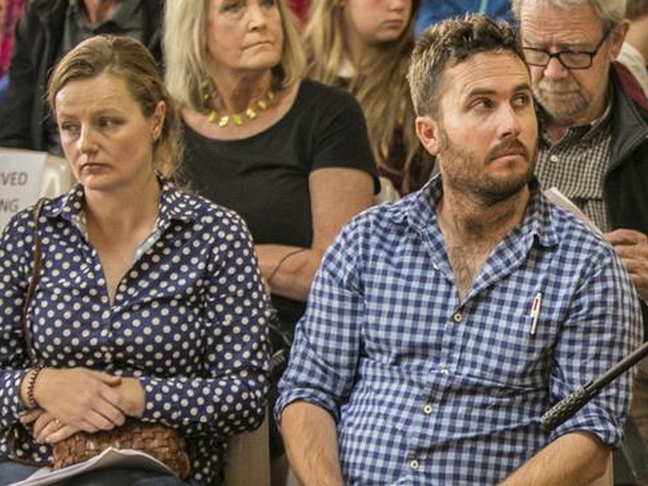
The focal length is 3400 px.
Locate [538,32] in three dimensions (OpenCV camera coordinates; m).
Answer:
(0.49, -0.48, 7.74)

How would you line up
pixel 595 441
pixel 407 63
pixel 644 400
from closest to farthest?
pixel 595 441 < pixel 644 400 < pixel 407 63

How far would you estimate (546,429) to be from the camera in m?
5.61

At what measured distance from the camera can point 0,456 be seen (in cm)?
690

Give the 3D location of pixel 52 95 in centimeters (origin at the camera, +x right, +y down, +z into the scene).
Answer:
(-56, -31, 704)

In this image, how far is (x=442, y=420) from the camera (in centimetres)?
623

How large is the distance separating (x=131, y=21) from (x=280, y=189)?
2078mm

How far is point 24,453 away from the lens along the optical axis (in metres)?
6.85

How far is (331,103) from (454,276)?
6.48 feet

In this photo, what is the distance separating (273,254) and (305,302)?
0.65 ft

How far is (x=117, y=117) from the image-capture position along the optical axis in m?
6.94

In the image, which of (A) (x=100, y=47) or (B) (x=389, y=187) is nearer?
(A) (x=100, y=47)

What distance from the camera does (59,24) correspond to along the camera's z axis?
1044 centimetres

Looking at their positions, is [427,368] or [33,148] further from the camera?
[33,148]

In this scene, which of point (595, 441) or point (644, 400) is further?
point (644, 400)

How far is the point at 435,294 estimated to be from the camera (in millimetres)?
6339

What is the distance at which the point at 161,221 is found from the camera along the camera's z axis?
6840 mm

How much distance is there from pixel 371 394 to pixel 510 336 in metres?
0.37

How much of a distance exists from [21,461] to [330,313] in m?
0.75

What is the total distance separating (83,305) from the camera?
6.77 meters

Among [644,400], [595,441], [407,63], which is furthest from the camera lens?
[407,63]

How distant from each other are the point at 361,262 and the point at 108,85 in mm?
779

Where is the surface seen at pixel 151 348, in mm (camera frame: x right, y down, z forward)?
(-341, 207, 6719)
